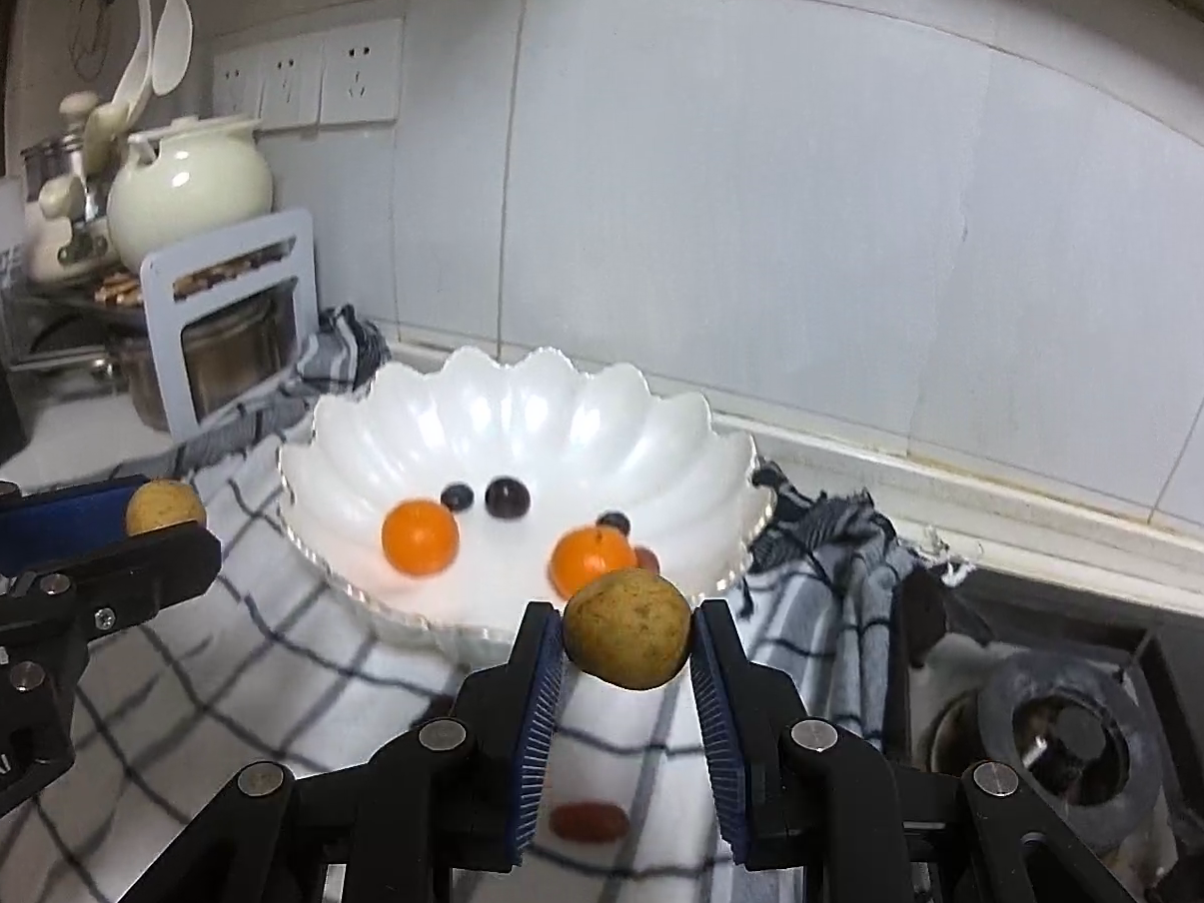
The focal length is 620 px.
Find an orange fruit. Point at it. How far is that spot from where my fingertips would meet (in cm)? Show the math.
Where the fingertips would meet: at (631, 621), depth: about 12.9 cm
Orange fruit: at (419, 529), depth: about 32.0 cm
Ahead = object depth - fingertip depth = 32.0 - 12.9 = 19.1 cm
Right of the fingertips: about -11.4 cm
Down from the fingertips: about 0.6 cm
Straight-line distance = sqrt(ahead^2 + right^2 + down^2) = sqrt(19.1^2 + (-11.4)^2 + 0.6^2) = 22.3 cm
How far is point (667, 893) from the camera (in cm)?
19.8
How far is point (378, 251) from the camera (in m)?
0.494
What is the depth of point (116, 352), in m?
0.380
